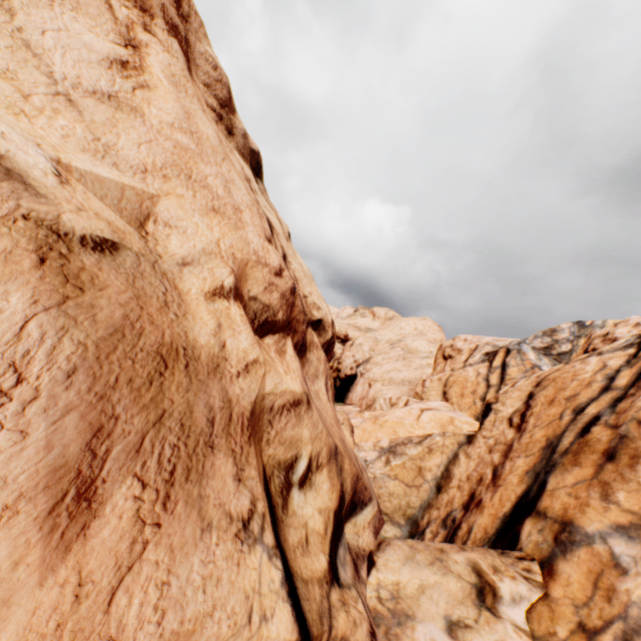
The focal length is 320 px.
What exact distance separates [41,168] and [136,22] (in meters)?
4.23

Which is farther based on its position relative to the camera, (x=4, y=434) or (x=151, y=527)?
(x=151, y=527)

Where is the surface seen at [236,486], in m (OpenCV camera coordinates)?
(-0.81, 1.60, 3.10)

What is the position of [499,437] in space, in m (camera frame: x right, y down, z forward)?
(7.73, 5.05, 13.86)

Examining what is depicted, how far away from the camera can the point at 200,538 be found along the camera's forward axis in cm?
254

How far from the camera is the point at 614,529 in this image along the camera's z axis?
6.42 m

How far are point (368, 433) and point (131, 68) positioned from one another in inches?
907

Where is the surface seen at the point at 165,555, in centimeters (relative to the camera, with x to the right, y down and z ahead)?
(-108, 164, 224)

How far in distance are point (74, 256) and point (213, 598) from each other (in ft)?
8.93

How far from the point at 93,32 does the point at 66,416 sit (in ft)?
15.1

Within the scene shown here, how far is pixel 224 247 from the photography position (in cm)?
447

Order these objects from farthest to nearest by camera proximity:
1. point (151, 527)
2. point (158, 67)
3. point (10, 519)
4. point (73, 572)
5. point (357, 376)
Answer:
point (357, 376)
point (158, 67)
point (151, 527)
point (73, 572)
point (10, 519)

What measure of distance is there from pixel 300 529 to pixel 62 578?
296 centimetres

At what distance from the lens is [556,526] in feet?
24.6

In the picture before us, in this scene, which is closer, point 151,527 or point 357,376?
point 151,527

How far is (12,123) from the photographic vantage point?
2.58 meters

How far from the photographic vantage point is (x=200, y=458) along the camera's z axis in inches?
110

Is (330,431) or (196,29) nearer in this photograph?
(330,431)

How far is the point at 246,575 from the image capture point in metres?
2.79

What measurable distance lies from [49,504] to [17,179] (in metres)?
2.03

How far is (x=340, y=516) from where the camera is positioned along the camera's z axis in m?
5.32

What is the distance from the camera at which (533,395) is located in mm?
14039

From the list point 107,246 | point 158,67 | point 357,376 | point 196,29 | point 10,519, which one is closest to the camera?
point 10,519
